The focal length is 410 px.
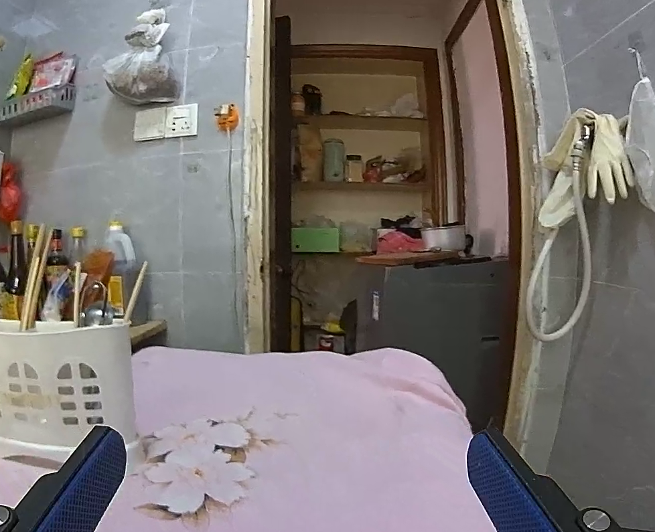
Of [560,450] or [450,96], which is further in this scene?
[450,96]

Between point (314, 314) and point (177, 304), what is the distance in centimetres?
138.3

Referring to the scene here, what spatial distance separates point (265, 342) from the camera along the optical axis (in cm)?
100.8

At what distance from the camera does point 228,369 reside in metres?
0.576

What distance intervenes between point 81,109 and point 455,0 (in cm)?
184.3

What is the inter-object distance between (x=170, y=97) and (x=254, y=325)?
2.043ft

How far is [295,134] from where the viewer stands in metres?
2.231

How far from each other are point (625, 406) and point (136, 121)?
1.346 metres

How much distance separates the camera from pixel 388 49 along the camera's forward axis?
7.103 feet

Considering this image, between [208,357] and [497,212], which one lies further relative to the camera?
[497,212]

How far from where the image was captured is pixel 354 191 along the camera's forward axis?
231.1 centimetres

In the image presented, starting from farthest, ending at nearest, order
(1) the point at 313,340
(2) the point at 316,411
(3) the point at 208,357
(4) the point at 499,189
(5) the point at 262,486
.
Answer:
1. (1) the point at 313,340
2. (4) the point at 499,189
3. (3) the point at 208,357
4. (2) the point at 316,411
5. (5) the point at 262,486

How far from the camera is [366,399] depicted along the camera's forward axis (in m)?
0.476

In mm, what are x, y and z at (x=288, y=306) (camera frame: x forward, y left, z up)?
(1875, 179, -186)

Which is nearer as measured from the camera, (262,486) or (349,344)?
(262,486)

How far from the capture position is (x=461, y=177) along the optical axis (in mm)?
2041

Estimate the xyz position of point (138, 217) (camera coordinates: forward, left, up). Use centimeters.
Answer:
(96.0, 47.1, 13.2)

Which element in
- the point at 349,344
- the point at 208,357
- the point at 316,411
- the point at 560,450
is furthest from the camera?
the point at 349,344

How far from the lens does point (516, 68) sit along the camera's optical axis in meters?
0.978

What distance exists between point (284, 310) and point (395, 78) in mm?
1578

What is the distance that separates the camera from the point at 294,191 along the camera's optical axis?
229.7cm

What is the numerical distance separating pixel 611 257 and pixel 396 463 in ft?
2.582

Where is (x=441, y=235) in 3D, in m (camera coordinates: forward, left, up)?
(1.670, -0.475, 0.131)
